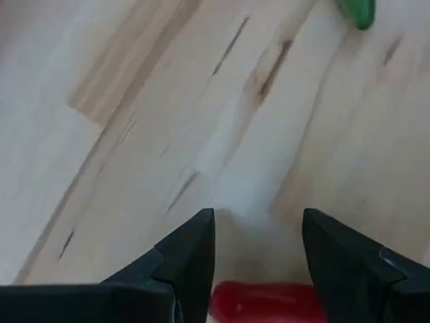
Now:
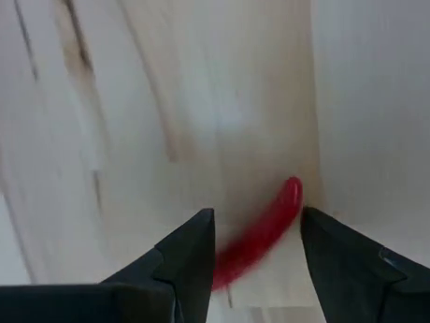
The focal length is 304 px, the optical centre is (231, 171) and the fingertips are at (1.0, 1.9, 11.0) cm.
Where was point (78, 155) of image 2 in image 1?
[192, 154]
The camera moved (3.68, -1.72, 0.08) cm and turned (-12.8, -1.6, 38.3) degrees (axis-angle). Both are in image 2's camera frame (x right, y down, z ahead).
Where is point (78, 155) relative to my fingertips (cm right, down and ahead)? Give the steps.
In image 1: (192, 154)
Lens distortion: small
With the camera's turn undone = (192, 154) rotated by (12.8, 1.6, -38.3) degrees = (175, 115)
Shift in x = 175 - 78 = 97 px
Pixels from centre = 175 - 231 = -56 px
Depth = (focal length × move right - pixels from centre × move ahead) / shift = (304 × 3.68 - (-56) × 0.08) / 97 = (1118.72 - (-4.48)) / 97 = 1123.2 / 97 = 11.6 cm
Right of the camera = (x - centre x) × depth / focal length = (78 - 231) × 11.6 / 304 = -5.8 cm
Down from the camera = (y - centre y) × depth / focal length = (155 - 171) × 11.6 / 304 = -0.6 cm
Offset = (right, down, depth) - fingertips = (-5.8, -0.6, 11.6) - (1.0, 1.9, 11.0) = (-6.8, -2.5, 0.6) cm
Would the fingertips close on that exact spot? no
